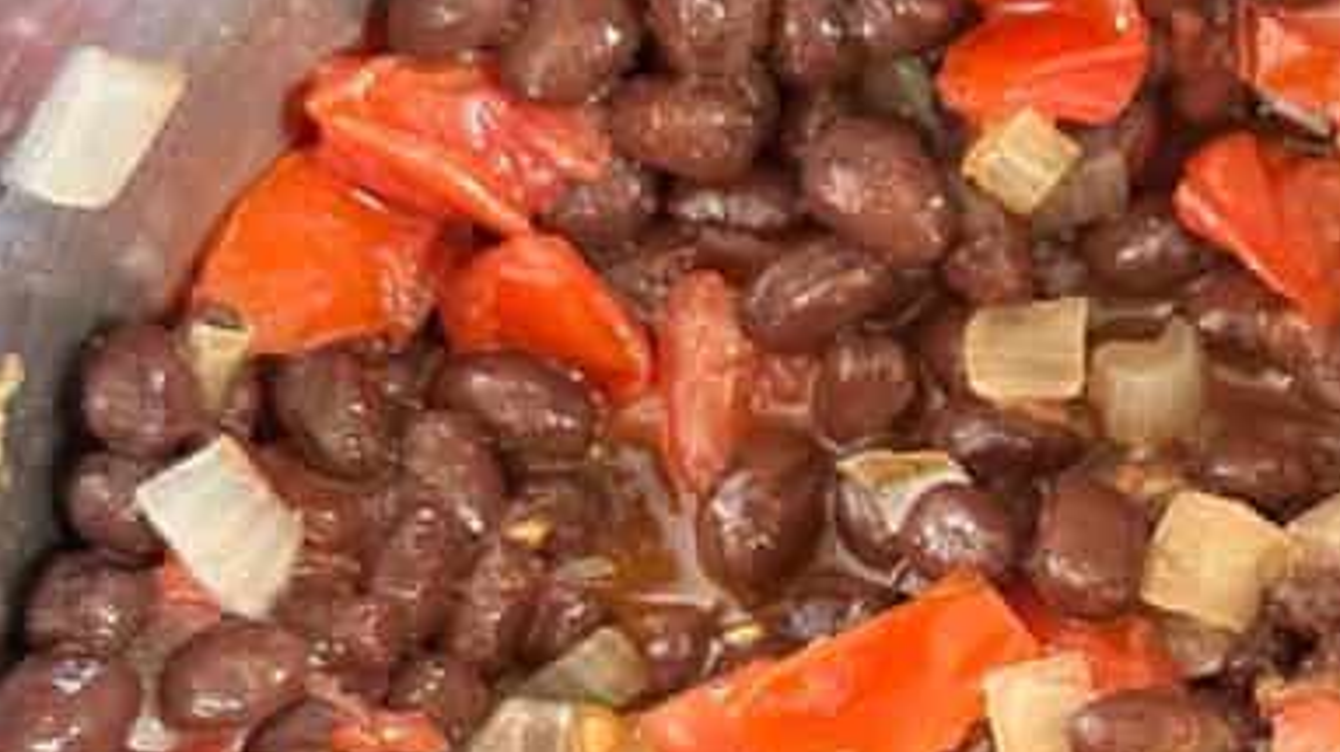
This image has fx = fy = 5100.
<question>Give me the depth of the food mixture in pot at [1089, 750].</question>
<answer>41.5 cm.</answer>
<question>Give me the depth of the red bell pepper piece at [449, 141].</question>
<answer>42.9 cm.</answer>
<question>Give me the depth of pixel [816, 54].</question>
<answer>43.3 cm.</answer>
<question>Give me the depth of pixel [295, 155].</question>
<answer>43.1 cm.</answer>
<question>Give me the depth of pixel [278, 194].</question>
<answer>42.9 cm.</answer>
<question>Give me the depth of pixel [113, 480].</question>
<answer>41.6 cm.</answer>
